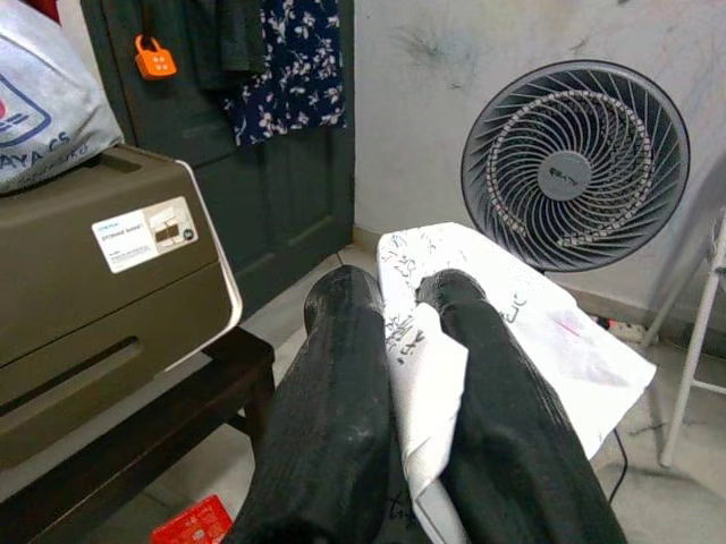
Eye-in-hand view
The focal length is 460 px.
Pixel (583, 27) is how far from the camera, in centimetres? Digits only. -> 117.1
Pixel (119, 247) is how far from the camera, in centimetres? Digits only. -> 45.7
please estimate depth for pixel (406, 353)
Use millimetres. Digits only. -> 72
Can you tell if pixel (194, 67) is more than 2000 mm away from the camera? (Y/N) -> N
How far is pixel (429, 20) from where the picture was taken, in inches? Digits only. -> 53.5
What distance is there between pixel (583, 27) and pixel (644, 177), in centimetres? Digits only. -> 81.0
